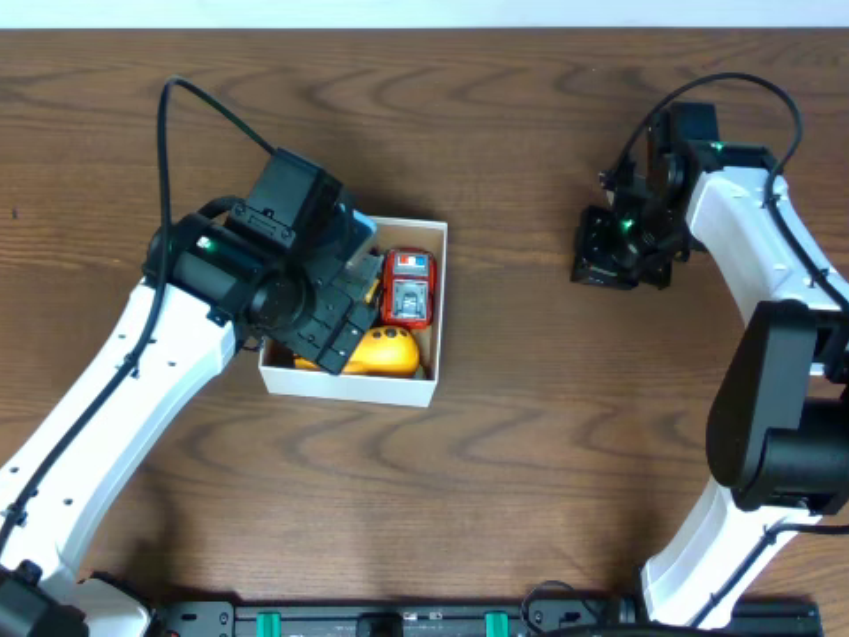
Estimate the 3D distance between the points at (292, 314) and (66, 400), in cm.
21.3
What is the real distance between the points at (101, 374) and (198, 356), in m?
0.055
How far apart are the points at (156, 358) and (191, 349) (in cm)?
2.1
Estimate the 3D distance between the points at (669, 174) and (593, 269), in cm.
16.6
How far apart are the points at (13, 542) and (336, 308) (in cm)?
32.7
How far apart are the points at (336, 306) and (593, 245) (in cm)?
30.5
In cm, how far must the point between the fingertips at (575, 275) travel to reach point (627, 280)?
8.4
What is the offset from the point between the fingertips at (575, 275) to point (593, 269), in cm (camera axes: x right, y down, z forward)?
-1.2, 0.0, -9.9
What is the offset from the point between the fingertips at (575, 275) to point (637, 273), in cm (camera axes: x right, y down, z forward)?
3.4, 0.3, -9.6
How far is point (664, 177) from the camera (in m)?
0.672
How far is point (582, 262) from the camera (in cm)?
81.4
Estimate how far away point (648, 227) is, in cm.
75.3
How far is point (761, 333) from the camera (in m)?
0.489
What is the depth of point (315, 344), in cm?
66.3
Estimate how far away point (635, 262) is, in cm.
79.3
